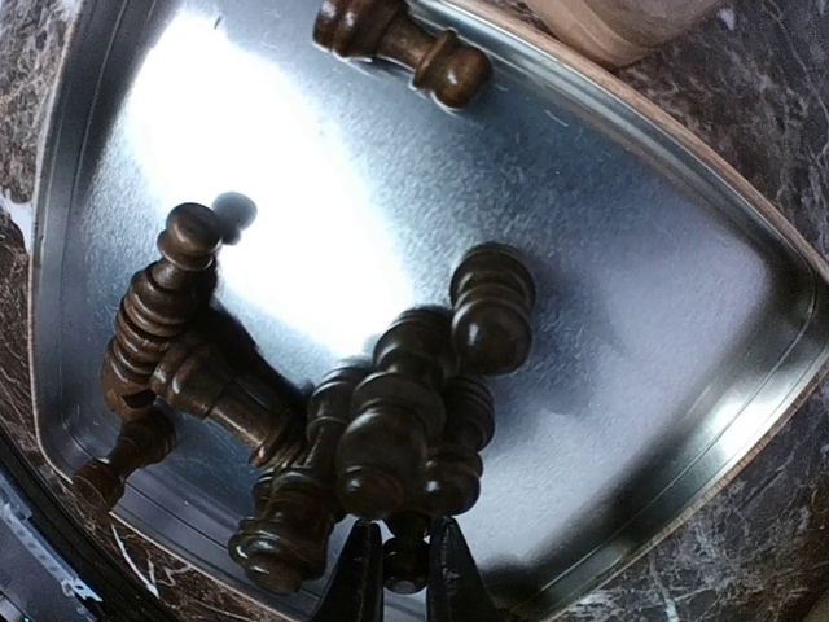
The dark pawn at <398, 404> is approximately 1.3 cm in width.
The scene depth at the metal tray at <683, 314> is 7.5 cm.
Measured from the camera, the dark pawn at <398, 404> is 6.1 cm away.
